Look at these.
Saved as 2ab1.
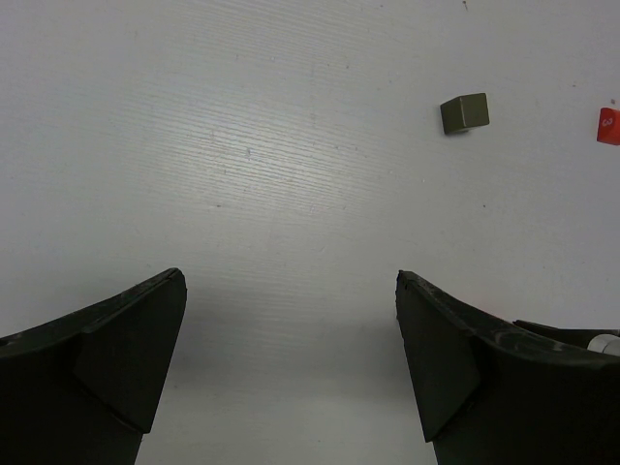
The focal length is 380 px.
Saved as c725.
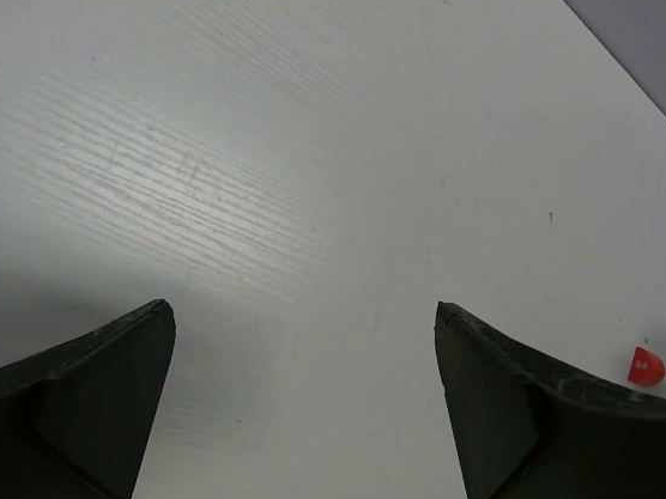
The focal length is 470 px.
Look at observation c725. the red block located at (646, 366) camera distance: 48.0 cm.
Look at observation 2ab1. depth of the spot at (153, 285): 12.1 cm.
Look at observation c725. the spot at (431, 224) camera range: 34.8 cm.
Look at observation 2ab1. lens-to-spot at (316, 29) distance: 33.3 cm.
